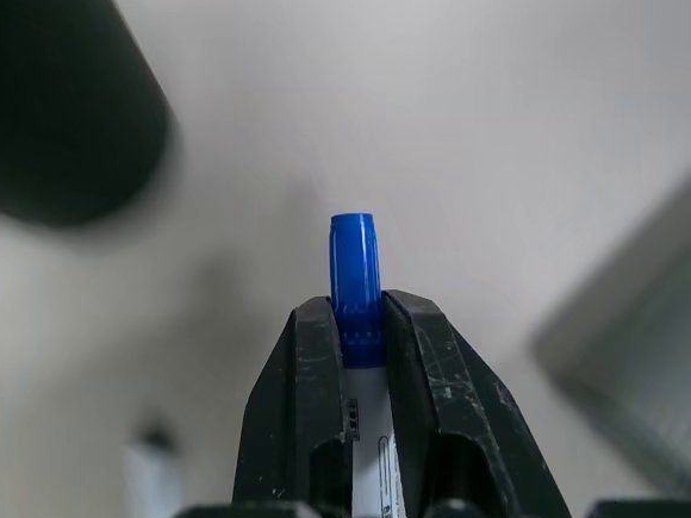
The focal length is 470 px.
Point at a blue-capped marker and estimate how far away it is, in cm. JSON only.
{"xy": [354, 280], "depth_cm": 10.0}
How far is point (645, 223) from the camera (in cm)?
15.3
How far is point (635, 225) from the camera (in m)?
0.153
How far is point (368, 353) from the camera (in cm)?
9.6
